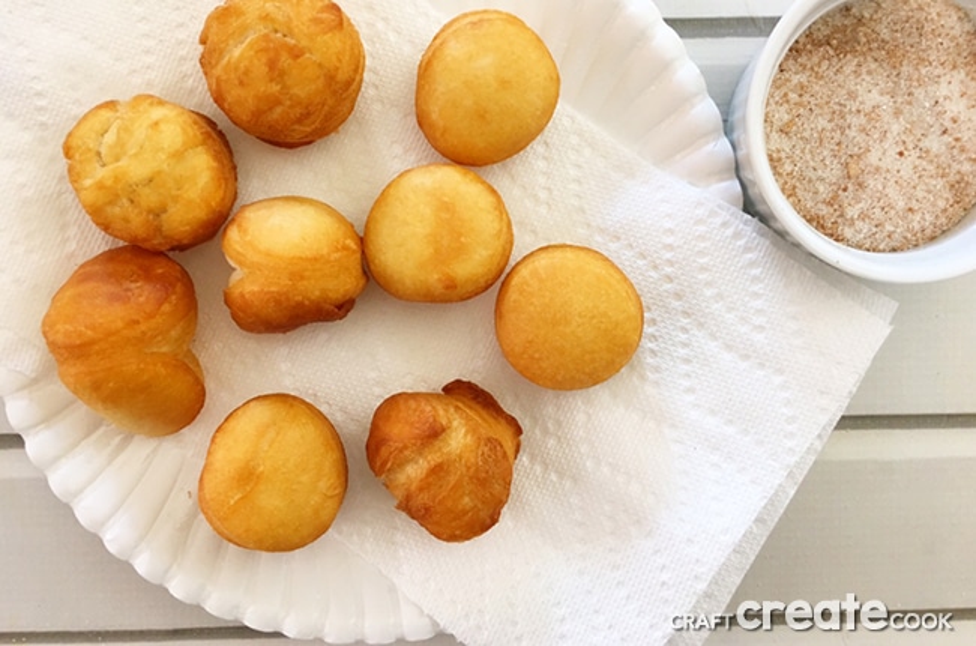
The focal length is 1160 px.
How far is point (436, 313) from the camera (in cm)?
36.8
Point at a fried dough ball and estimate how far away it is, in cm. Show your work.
Location: (129, 340)
Edge pixels: (99, 254), (162, 434)
Apparent span = √((162 - 99)² + (434 - 254)²) = 191 px
True span ≈ 5.6 cm
Depth = focal length · true span / apparent span = 1160 · 5.6 / 191 = 34.0 cm
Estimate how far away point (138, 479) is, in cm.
36.4
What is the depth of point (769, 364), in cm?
36.6
